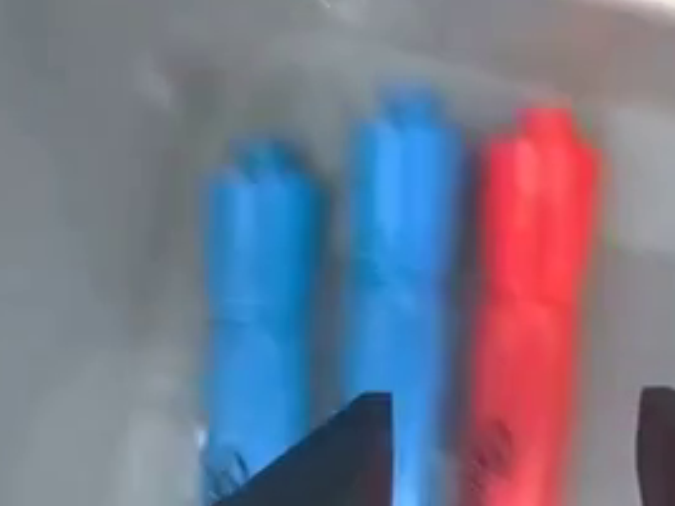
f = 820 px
**Question:** How far is the spot at pixel (66, 56) beyond the red marker at (522, 303) as seen from the camera?
[A] 0.8 centimeters
[B] 1.6 centimeters
[C] 0.4 centimeters
[D] 3.1 centimeters
**Answer:** D

**Question:** How far is the spot at pixel (76, 268) beyond the spot at pixel (404, 270) as seen from the camera?
[A] 3.1 centimeters
[B] 1.9 centimeters
[C] 5.0 centimeters
**Answer:** A

**Question:** Work out how far the spot at pixel (487, 338) is from the camera's viewpoint.
[A] 75.4 centimeters
[B] 41.1 centimeters
[C] 12.2 centimeters
[D] 22.4 centimeters
**Answer:** C

**Question:** please estimate depth for the spot at pixel (285, 210)
[A] 13.0 centimeters
[B] 6.2 centimeters
[C] 18.8 centimeters
[D] 8.9 centimeters
**Answer:** A

**Question:** Distance, the spot at pixel (245, 288) to the red marker at (522, 303)?
[A] 9.7 centimeters
[B] 2.9 centimeters
[C] 4.3 centimeters
[D] 6.5 centimeters
**Answer:** C

